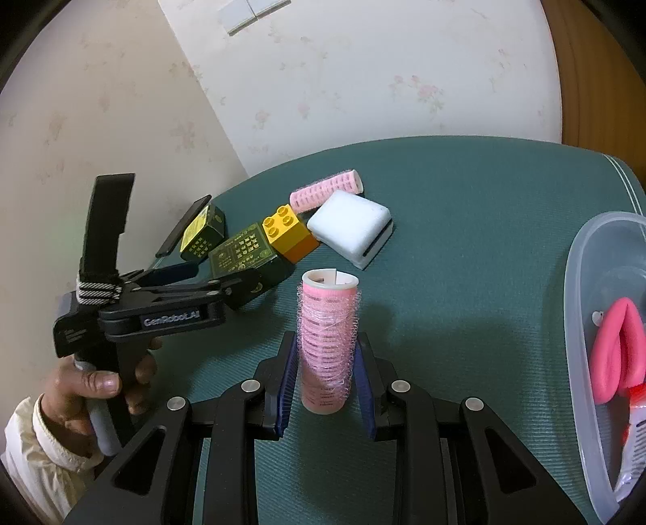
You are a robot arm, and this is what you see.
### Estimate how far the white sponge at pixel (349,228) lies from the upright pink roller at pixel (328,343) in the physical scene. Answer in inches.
4.1

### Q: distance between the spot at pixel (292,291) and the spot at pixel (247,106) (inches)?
20.6

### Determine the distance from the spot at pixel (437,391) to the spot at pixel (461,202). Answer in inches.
5.7

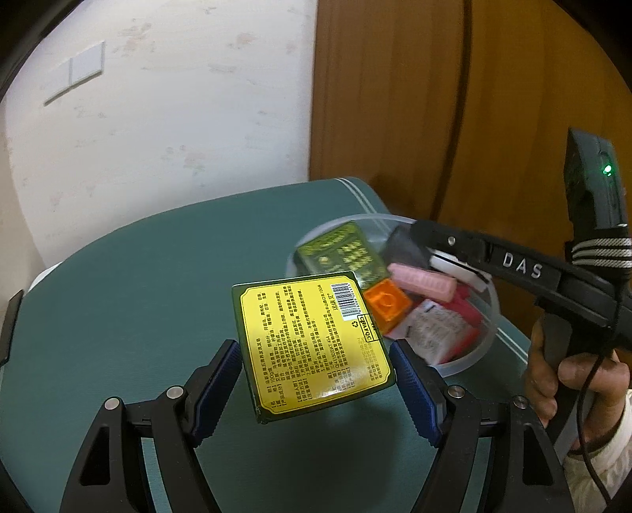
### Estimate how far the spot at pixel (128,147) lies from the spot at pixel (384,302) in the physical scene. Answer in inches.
23.2

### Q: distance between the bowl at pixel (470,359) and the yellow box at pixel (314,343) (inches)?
6.3

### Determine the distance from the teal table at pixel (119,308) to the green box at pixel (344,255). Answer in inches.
9.3

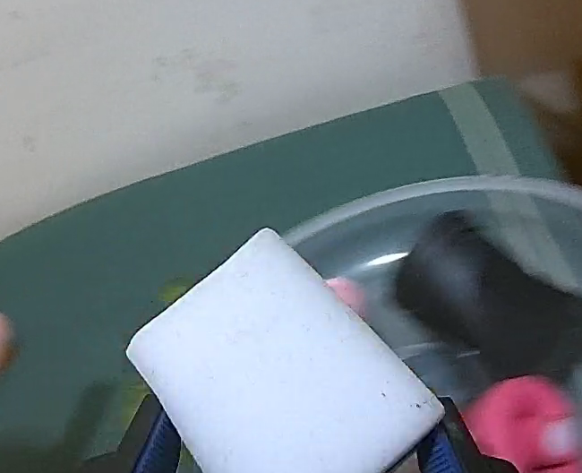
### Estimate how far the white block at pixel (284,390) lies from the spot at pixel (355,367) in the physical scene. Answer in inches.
0.6

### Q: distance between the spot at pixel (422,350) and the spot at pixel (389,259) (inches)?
2.1

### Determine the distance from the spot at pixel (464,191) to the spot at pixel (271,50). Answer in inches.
15.8

